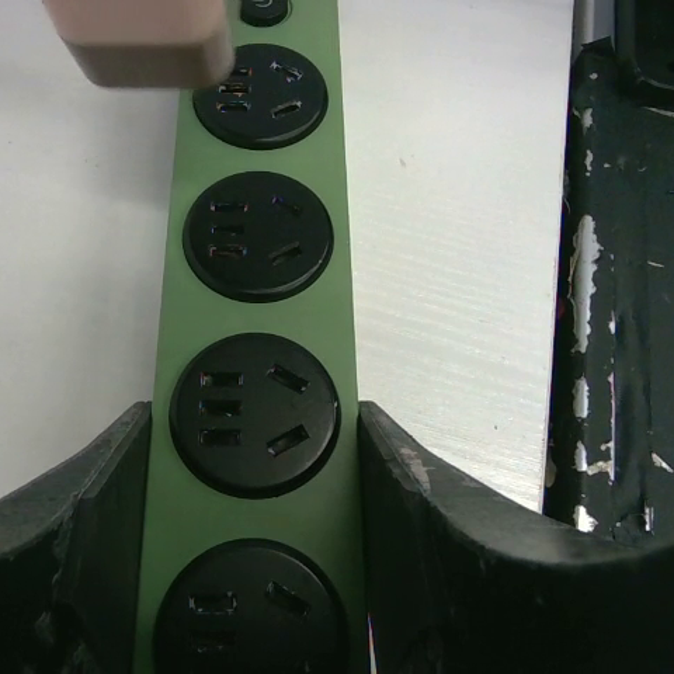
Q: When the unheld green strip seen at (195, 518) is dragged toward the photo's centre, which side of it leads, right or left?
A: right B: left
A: A
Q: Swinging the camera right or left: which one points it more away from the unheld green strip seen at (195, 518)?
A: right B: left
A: A
